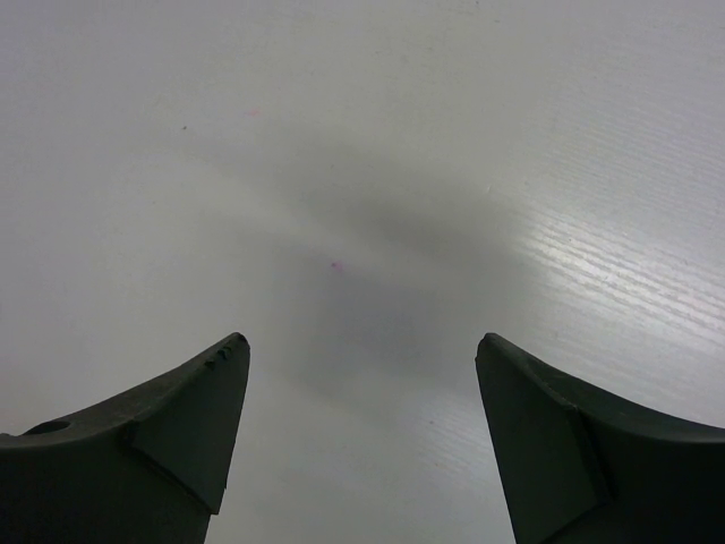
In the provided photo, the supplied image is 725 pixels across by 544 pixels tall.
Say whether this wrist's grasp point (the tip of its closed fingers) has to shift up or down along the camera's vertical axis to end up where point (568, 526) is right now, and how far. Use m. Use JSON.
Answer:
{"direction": "down", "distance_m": 0.024}

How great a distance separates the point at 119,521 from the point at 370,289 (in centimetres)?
20.0

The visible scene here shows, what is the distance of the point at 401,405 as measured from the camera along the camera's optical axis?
0.264m

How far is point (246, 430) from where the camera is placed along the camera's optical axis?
29.6 centimetres

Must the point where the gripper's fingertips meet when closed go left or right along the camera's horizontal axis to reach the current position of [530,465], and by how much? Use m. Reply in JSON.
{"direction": "right", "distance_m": 0.041}

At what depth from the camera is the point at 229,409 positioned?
0.127 m

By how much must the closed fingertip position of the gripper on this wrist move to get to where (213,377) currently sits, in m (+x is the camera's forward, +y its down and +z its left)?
(-0.034, 0.003, 0.036)

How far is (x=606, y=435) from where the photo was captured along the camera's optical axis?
7.0cm

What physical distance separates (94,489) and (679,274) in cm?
25.2

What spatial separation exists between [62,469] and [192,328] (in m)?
0.255

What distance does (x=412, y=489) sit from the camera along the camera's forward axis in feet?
0.874

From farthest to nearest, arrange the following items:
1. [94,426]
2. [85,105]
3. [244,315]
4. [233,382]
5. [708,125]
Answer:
[85,105] > [244,315] > [708,125] > [233,382] > [94,426]

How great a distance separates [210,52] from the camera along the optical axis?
28.5cm

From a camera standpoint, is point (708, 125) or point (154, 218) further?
point (154, 218)

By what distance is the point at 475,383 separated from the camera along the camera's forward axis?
251 mm

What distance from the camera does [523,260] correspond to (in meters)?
0.239

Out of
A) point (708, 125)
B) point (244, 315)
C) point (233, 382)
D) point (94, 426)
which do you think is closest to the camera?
point (94, 426)

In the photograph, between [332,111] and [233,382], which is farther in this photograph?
[332,111]

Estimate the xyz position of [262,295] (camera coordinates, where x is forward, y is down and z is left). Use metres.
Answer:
(0.286, 0.013, 0.063)

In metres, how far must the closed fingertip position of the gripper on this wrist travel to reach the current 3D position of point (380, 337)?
0.118

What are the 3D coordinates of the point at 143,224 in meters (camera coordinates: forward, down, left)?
(0.308, -0.034, 0.150)

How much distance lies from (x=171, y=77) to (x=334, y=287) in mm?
177

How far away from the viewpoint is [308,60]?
26.6 cm

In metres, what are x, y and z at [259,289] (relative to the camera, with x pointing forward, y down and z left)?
(0.286, 0.009, 0.065)

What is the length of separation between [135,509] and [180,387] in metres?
0.027

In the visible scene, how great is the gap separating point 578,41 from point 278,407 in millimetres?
270
